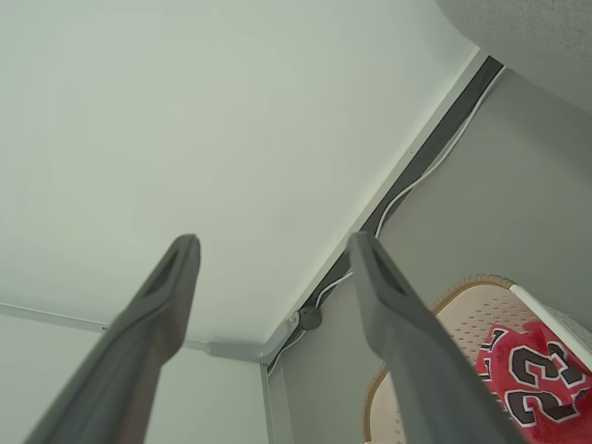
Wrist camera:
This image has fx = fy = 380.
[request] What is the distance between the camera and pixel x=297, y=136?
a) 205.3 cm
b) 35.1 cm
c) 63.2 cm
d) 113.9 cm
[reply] c
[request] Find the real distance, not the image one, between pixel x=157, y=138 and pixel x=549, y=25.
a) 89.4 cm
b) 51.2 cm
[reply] b
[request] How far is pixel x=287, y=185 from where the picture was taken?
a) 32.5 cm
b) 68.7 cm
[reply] b
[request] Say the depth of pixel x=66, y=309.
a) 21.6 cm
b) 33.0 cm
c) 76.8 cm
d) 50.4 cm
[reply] c
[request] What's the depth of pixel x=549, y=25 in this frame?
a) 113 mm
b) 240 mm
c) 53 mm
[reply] b
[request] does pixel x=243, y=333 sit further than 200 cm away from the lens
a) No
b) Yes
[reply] a
